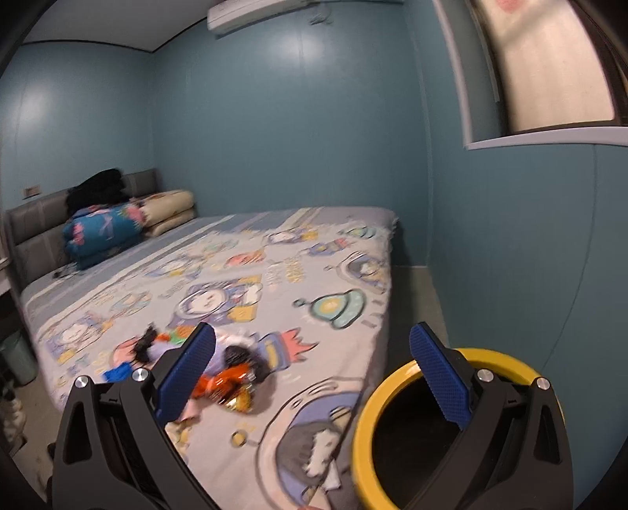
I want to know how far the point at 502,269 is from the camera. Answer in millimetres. around 497 millimetres
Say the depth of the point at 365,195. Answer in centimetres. around 169.1 centimetres
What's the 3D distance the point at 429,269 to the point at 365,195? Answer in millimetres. around 718 millimetres
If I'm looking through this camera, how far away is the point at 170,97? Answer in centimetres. around 180.1 centimetres
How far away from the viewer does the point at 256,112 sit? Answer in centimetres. around 167.1 centimetres
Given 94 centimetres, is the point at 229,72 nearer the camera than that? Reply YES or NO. NO
